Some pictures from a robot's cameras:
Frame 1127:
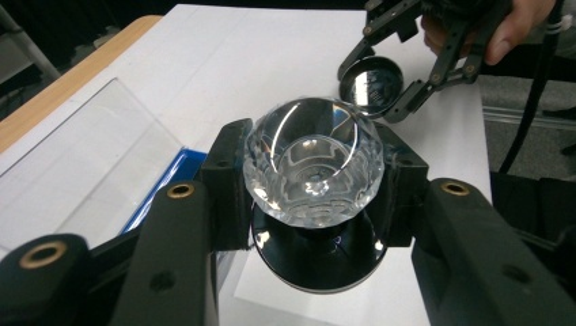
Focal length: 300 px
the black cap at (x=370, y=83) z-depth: 248 mm
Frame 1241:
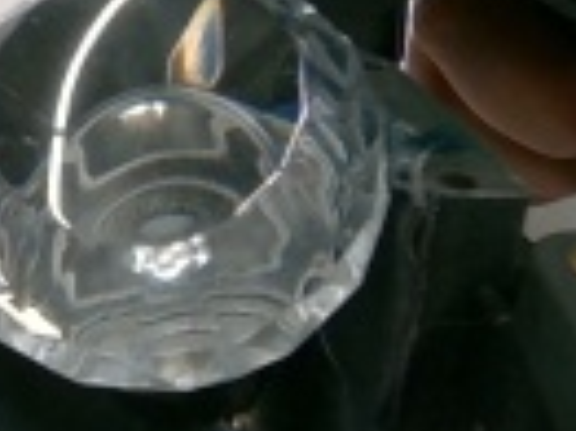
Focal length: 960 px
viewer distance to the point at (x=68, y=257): 77 mm
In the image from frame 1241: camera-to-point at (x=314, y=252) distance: 81 mm
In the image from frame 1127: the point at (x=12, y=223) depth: 185 mm
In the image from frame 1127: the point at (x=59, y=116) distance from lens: 369 mm
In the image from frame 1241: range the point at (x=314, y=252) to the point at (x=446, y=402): 21 mm
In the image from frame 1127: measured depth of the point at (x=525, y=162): 1039 mm
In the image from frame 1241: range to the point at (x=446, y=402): 91 mm
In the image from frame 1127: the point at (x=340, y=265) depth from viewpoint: 96 mm
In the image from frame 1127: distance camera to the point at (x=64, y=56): 1590 mm
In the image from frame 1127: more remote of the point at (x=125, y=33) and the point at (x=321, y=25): the point at (x=125, y=33)
